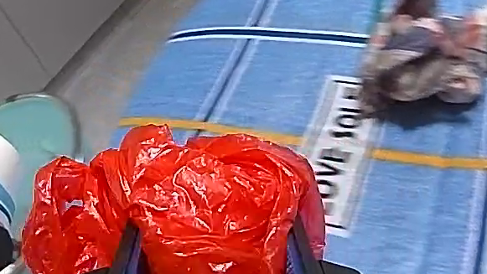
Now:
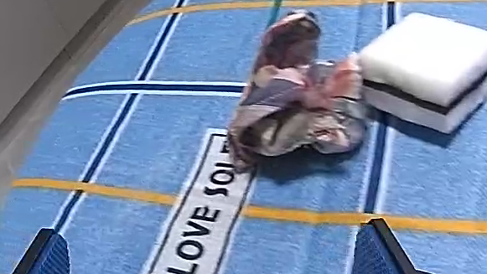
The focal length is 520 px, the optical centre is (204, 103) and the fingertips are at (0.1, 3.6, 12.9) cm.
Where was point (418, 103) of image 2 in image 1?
out of view
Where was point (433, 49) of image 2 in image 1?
out of view
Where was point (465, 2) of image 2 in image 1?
out of view
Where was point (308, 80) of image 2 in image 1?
[444, 30]
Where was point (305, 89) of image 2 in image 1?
[443, 37]
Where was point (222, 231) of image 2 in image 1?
[353, 172]
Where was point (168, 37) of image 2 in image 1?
out of view
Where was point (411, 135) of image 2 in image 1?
out of view
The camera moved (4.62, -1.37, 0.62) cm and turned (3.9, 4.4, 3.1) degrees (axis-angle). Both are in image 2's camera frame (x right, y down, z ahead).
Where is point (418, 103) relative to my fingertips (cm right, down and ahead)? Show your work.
Match in image 1: out of view, so can't triangulate
Estimated depth ≈ 21.8 cm
Right of the camera ≈ 9.5 cm
Down from the camera ≈ 0.0 cm
Offset = (right, down, depth) - fingertips = (9.5, 0.0, 21.8) - (0.1, 3.6, 12.9) = (9.4, -3.6, 8.9) cm
Between the fingers? no
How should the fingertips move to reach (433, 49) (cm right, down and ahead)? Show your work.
Match in image 1: out of view, so can't triangulate
Estimated depth ≈ 22.2 cm
Right of the camera ≈ 10.5 cm
Down from the camera ≈ -2.5 cm
Offset = (right, down, depth) - fingertips = (10.5, -2.5, 22.2) - (0.1, 3.6, 12.9) = (10.4, -6.1, 9.3) cm
Between the fingers? no
